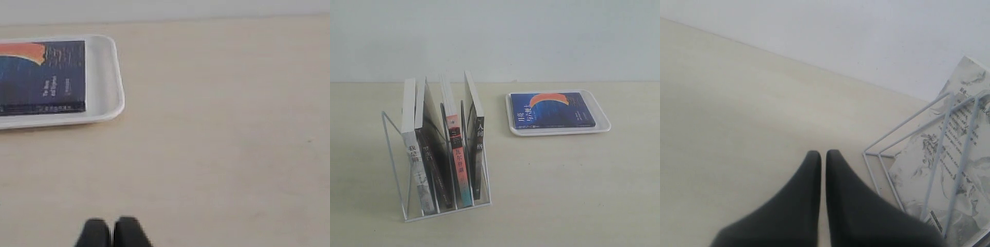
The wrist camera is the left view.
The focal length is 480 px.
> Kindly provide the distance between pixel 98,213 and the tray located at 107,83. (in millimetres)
193 millimetres.
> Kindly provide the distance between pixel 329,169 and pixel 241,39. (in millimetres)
258 millimetres.
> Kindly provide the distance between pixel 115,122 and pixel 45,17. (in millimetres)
266 millimetres.
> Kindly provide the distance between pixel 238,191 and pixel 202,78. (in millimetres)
186 millimetres.
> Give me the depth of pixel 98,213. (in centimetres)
36.9 centimetres.
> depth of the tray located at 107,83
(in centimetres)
52.3 centimetres.
